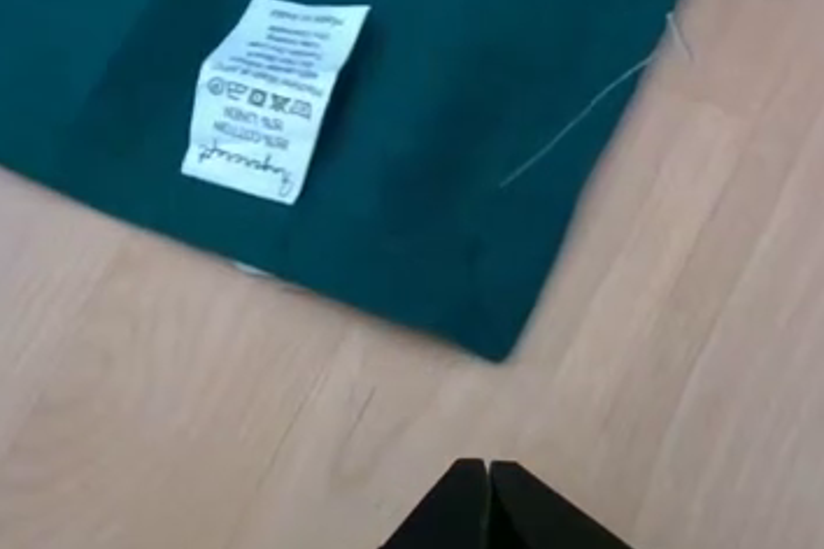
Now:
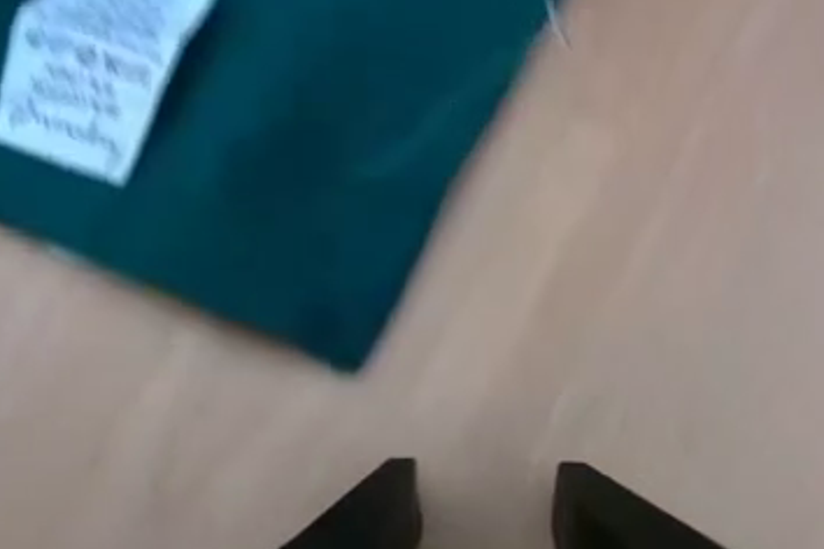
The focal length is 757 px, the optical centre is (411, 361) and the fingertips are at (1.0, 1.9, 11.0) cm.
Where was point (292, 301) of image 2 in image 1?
[440, 301]
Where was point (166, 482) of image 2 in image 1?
[341, 469]
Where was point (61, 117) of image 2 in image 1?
[240, 152]
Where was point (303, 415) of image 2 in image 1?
[458, 404]
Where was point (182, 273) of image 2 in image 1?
[347, 280]
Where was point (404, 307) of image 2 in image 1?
[546, 300]
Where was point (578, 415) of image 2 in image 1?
[705, 398]
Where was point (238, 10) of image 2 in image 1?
[386, 36]
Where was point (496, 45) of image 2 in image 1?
[620, 55]
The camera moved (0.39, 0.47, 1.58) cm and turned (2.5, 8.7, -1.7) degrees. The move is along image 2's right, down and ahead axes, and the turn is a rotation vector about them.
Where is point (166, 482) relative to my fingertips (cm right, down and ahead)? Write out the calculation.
In image 1: (341, 469)
Lens distortion: small
Corrected for the turn = (341, 469) rotated by (-2.5, -8.7, 1.7) degrees = (218, 502)
Shift in x = 218 - 166 = 52 px
Pixels from centre = 218 - 411 = -193 px
Depth = (focal length * move right - pixels from centre * move ahead) / shift = (757 * 0.39 - (-193) * 1.58) / 52 = (295.23 - (-304.94)) / 52 = 600.17 / 52 = 11.5 cm
Right of the camera = (x - centre x) * depth / focal length = (166 - 411) * 11.5 / 757 = -3.7 cm
Down from the camera = (y - centre y) * depth / focal length = (482 - 361) * 11.5 / 757 = 1.8 cm
Offset = (right, down, depth) - fingertips = (-3.7, 1.8, 11.5) - (1.0, 1.9, 11.0) = (-4.7, -0.1, 0.5) cm
Between the fingers? maybe
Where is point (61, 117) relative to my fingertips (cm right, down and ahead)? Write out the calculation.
In image 1: (240, 152)
Lens distortion: small
Corrected for the turn = (240, 152) rotated by (-2.5, -8.7, 1.7) degrees = (123, 171)
Shift in x = 123 - 61 = 62 px
Pixels from centre = 123 - 411 = -288 px
Depth = (focal length * move right - pixels from centre * move ahead) / shift = (757 * 0.39 - (-288) * 1.58) / 62 = (295.23 - (-455.04)) / 62 = 750.27 / 62 = 12.1 cm
Right of the camera = (x - centre x) * depth / focal length = (61 - 411) * 12.1 / 757 = -5.6 cm
Down from the camera = (y - centre y) * depth / focal length = (117 - 361) * 12.1 / 757 = -3.9 cm
Offset = (right, down, depth) - fingertips = (-5.6, -3.9, 12.1) - (1.0, 1.9, 11.0) = (-6.6, -5.8, 1.1) cm
Between the fingers? no
